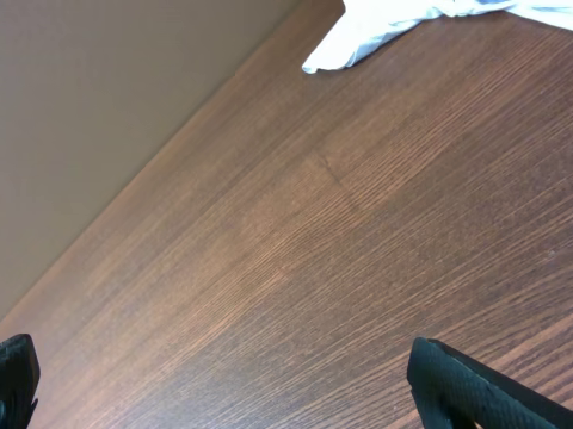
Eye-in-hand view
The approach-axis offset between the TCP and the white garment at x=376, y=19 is 13.6 in.
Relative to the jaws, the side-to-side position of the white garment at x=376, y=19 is 5.4 in to the right.
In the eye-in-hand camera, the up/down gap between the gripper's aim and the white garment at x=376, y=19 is 3.4 in up.
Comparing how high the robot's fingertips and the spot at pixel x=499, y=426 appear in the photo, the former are higher.
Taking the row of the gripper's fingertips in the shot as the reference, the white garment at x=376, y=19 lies above it.
